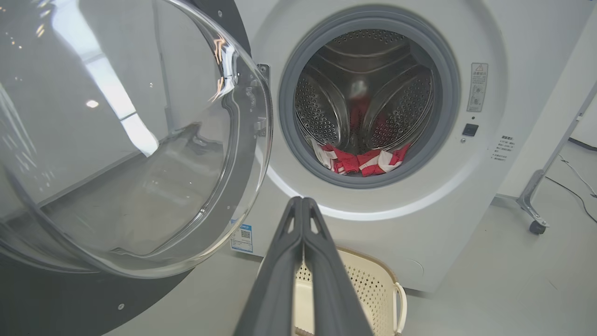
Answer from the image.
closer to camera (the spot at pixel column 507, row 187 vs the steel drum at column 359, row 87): The steel drum at column 359, row 87.
